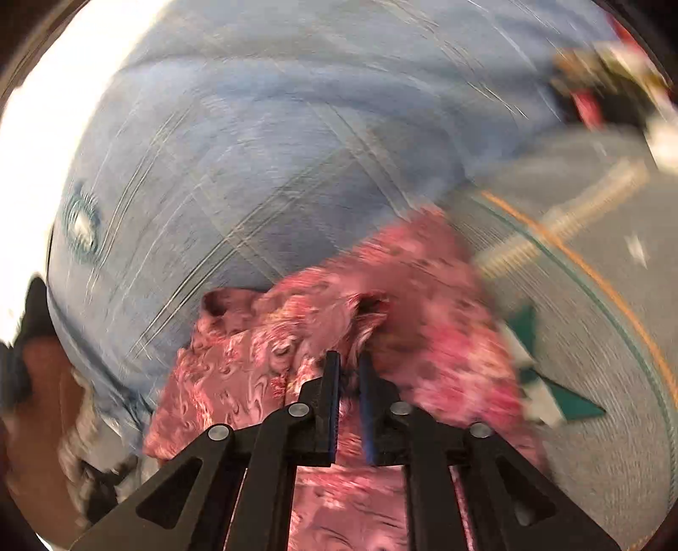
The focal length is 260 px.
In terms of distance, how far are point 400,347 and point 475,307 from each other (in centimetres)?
5.0

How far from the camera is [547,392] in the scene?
0.088 meters

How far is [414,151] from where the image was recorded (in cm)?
19.8

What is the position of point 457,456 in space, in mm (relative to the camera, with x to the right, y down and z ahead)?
(37, 54, 64)

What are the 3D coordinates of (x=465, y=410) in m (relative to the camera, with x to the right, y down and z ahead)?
(0.059, 0.059, 0.104)

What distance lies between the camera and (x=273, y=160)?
0.664 feet

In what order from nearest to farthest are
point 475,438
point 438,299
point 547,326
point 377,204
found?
1. point 475,438
2. point 547,326
3. point 438,299
4. point 377,204

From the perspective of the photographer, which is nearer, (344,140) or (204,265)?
(344,140)

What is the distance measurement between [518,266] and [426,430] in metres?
0.117

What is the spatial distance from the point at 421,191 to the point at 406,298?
0.115 meters

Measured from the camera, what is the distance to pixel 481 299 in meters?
0.138

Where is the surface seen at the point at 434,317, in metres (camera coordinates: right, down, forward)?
(0.053, 0.017, 0.140)

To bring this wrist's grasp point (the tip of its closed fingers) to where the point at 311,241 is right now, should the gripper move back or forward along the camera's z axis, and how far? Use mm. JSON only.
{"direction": "forward", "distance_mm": 119}

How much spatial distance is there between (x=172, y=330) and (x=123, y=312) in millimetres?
114

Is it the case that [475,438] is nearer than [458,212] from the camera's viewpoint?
Yes

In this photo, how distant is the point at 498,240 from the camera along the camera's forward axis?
152 mm

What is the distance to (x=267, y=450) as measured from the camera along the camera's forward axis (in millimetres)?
60

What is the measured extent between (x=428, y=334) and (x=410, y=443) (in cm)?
7.9

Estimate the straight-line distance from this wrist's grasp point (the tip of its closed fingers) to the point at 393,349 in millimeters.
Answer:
32

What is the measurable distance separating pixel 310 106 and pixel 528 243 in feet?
0.635

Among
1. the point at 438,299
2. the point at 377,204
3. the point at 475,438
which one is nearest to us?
the point at 475,438

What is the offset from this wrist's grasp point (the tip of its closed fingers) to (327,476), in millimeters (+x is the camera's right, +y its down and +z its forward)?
(-10, 83, 4)

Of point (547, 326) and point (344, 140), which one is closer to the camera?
point (547, 326)

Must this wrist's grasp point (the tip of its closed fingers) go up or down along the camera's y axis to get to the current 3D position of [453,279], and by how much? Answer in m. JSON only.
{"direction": "up", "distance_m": 0.041}

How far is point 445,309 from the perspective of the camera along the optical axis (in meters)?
0.141

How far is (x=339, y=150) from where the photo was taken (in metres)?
0.197

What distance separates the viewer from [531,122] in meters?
0.164
